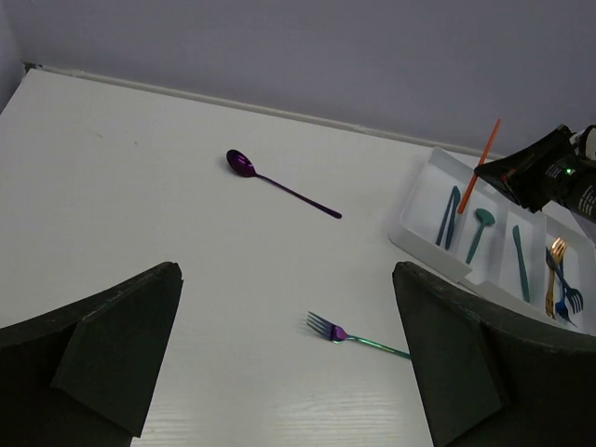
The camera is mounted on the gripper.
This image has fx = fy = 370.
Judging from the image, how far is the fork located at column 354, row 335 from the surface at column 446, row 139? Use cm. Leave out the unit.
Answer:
56.3
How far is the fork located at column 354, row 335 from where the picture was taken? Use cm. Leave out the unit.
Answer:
46.5
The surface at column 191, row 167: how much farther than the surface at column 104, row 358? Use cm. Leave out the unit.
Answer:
46.0
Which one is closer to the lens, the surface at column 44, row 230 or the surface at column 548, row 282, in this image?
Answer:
surface at column 44, row 230
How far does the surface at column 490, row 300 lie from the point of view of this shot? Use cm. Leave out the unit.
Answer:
56.4
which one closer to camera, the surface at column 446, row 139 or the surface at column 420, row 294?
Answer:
surface at column 420, row 294
